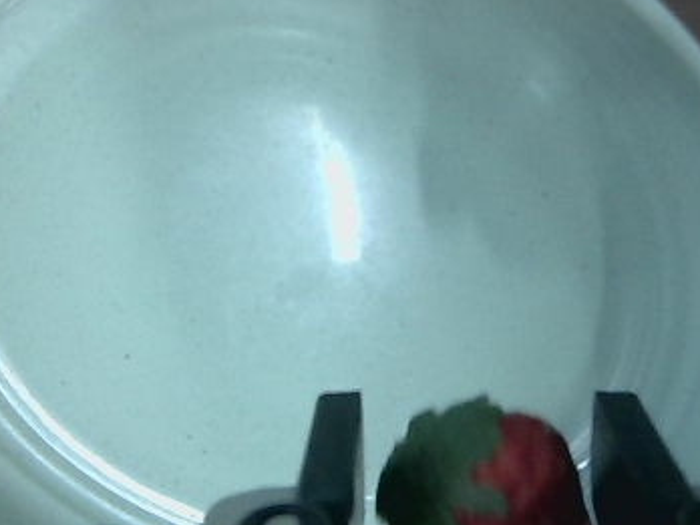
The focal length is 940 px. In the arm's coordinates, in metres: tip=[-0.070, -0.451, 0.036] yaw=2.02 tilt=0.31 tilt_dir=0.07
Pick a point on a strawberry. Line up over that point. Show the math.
Strawberry: pixel (479, 485)
Going straight down, the gripper lands at: (480, 449)
Gap right in the image: about 0.001 m
Gap up in the image: about 0.009 m (measured in the arm's xy plane; from this camera angle, the point appears below the landing spot)
Image right, in the arm's axes = (cos(yaw), sin(yaw)) = (cos(2.02), sin(2.02)) = (-0.434, 0.901)
Image up, in the arm's axes = (-sin(yaw), cos(yaw)) = (-0.901, -0.434)
Move = gap right * image right + gap up * image up = 0.001 * (-0.434, 0.901) + 0.009 * (-0.901, -0.434) = (-0.009, -0.003) m
Goal = tip + move = (-0.070, -0.451) + (-0.009, -0.003) = (-0.079, -0.454) m
Distance to move = sqrt((-0.009)^2 + (-0.003)^2) = 0.009 m
Already lined up (within 0.02 m)? 0.009 < 0.02, so yes
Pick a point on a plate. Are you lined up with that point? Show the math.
Plate: pixel (180, 119)
Going straight down, the gripper lands at: (480, 449)
Gap right in the image: about -0.060 m
Gap up in the image: about 0.043 m
Image right, in the arm's axes = (cos(yaw), sin(yaw)) = (cos(2.02), sin(2.02)) = (-0.434, 0.901)
Image up, in the arm's axes = (-sin(yaw), cos(yaw)) = (-0.901, -0.434)
Move = gap right * image right + gap up * image up = -0.060 * (-0.434, 0.901) + 0.043 * (-0.901, -0.434) = (-0.013, -0.073) m
Goal = tip + move = (-0.070, -0.451) + (-0.013, -0.073) = (-0.083, -0.524) m
Distance to move = sqrt((-0.013)^2 + (-0.073)^2) = 0.074 m
Lined up (within 0.02 m)? 0.074 >= 0.02, so no
